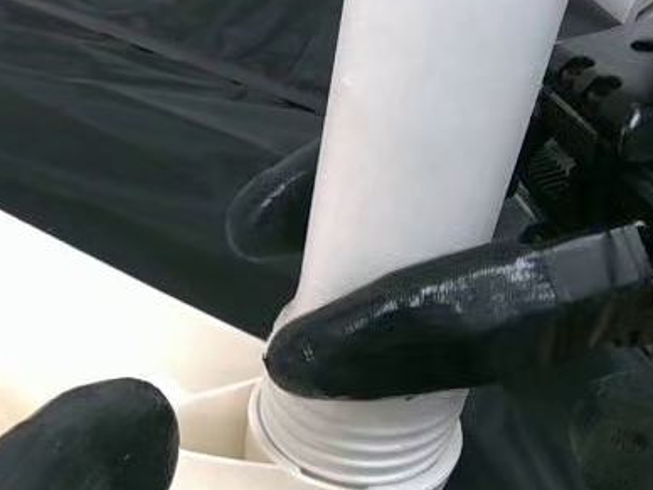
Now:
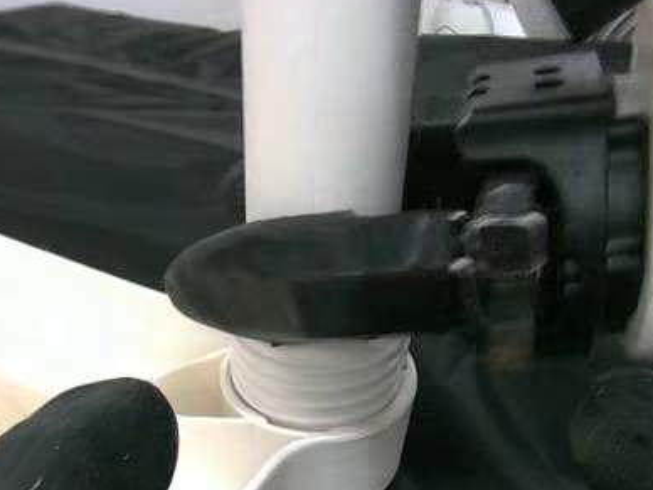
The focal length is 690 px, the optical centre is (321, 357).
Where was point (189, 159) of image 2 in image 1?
[210, 147]
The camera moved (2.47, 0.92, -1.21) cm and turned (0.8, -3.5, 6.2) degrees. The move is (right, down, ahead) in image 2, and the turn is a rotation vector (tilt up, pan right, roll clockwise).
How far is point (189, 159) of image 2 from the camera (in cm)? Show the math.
Same point in image 1: (210, 147)
Lens distortion: small
Corrected for the turn = (210, 147) rotated by (-0.8, 3.5, -6.2) degrees = (232, 170)
Parallax in x = 232 - 189 = 43 px
Pixels from centre = 232 - 321 = -89 px
Depth = (focal length × move right - pixels from centre × move ahead) / parallax = (690 × 2.47 - (-89) × (-1.21)) / 43 = (1704.3 - 107.69) / 43 = 1596.61 / 43 = 37.1 cm
